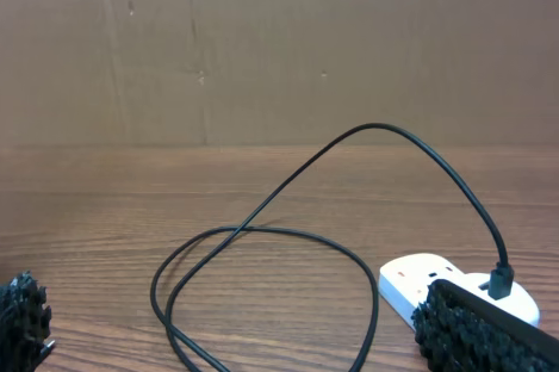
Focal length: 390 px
sideways move needed to align with the white power strip? (in centimeters)
Answer: Looks like 13.9 centimeters to the right.
Do I correct left or right to get aligned with the thin black charger connector at (502, 274)?
Answer: Right, I think.
how far forward along the tool axis is the thin black charger connector at (502, 274) relative to the finger tips
(in centimeters)
Answer: Looks like 11.2 centimeters.
From the tips of the fingers, how far forward along the approach axis is the white power strip? (in centimeters)
Answer: The white power strip: 17.5 centimeters.
